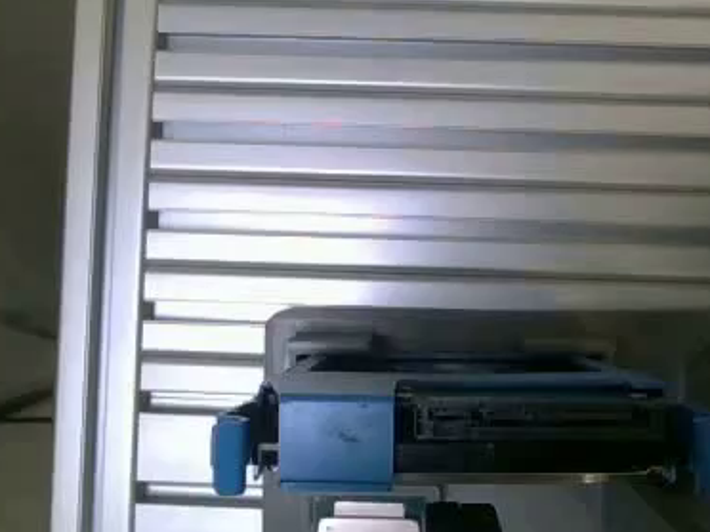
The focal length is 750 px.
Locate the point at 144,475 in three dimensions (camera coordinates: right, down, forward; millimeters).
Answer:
(-92, 92, 338)

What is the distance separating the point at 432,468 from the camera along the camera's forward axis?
0.171 meters

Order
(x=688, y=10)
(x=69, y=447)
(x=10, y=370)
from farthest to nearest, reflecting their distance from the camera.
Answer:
(x=10, y=370) > (x=69, y=447) > (x=688, y=10)

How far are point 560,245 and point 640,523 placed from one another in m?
0.116

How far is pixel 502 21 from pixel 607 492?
20.8cm

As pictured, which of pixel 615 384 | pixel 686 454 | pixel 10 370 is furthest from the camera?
pixel 10 370

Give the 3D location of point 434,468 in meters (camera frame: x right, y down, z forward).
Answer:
(0.018, 0.046, 0.171)

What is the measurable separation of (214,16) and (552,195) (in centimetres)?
17.1

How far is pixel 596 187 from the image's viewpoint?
32.2cm

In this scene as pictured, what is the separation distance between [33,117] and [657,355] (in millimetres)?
1157

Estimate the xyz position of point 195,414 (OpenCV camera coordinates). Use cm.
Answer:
(-6.9, 6.5, 33.7)

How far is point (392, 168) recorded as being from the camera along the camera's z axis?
1.081 feet

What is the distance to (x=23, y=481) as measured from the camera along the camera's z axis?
123.1 centimetres

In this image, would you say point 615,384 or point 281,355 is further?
point 281,355

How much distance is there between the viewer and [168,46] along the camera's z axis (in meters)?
0.345

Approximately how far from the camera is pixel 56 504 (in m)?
0.341

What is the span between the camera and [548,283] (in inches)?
12.71

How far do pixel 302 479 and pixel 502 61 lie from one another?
0.222 meters

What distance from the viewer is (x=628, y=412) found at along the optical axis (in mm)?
173

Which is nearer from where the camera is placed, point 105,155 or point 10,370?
point 105,155

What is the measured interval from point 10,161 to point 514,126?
111.0 centimetres

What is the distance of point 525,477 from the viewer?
0.175 meters
